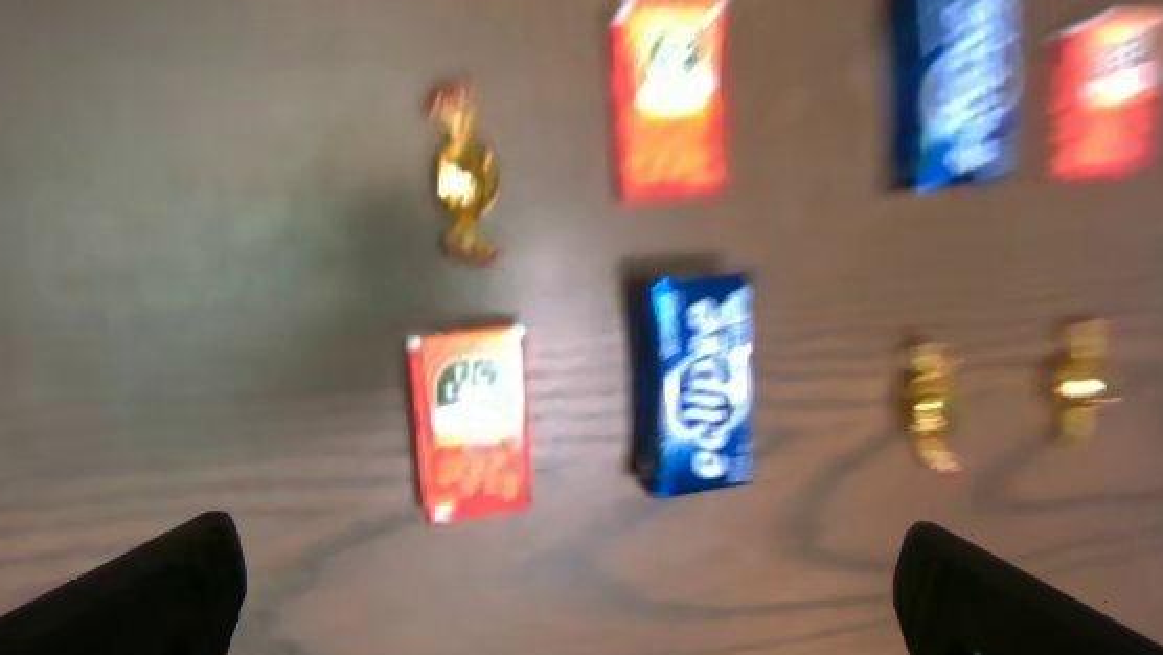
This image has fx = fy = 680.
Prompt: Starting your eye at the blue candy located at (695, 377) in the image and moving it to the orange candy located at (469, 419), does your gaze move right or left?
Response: Left.

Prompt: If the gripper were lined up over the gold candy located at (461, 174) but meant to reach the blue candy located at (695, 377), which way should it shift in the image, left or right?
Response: Right.

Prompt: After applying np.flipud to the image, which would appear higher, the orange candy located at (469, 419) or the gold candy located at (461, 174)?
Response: The orange candy.

